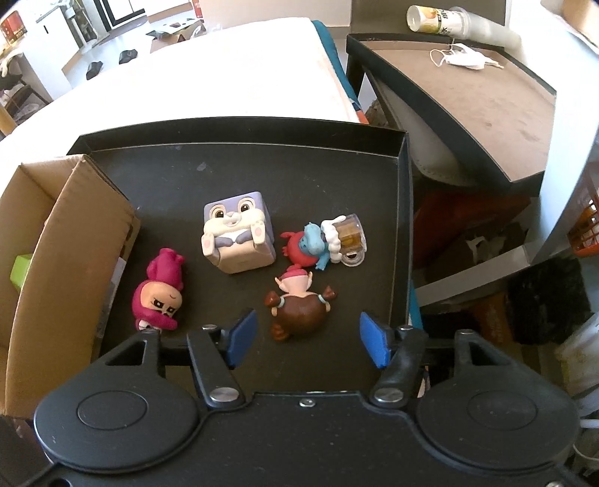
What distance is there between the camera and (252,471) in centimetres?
3.6

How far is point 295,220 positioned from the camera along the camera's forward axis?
0.723 feet

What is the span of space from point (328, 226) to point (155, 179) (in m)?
0.188

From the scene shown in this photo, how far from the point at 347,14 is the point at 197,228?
1.492 meters

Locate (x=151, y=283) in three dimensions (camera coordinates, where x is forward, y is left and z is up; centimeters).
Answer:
(17.3, 10.9, -2.6)

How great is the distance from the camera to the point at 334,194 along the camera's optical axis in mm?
228

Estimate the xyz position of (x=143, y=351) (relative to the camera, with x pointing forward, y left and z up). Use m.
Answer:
(0.076, 0.054, -0.035)

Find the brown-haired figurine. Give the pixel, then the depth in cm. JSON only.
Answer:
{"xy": [300, 315], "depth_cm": 16.8}

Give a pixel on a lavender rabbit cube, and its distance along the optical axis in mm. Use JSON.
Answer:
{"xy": [237, 236], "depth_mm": 175}

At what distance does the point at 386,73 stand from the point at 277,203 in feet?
0.820

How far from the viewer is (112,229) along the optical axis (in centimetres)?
17.8

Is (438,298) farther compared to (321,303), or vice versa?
(438,298)

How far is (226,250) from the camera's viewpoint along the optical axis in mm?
174

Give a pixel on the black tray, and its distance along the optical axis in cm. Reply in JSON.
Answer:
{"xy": [300, 135], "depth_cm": 23.9}

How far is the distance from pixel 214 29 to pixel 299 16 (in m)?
0.430

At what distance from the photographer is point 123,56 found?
1205 millimetres

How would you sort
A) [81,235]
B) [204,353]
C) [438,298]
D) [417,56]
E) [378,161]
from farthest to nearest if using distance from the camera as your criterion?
[438,298] > [417,56] > [378,161] > [81,235] > [204,353]

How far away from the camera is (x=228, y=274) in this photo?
205mm

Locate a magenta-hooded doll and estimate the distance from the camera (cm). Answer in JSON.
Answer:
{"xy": [160, 296], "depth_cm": 17.1}

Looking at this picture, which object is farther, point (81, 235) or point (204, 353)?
point (81, 235)

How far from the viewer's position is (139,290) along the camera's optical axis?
172 mm
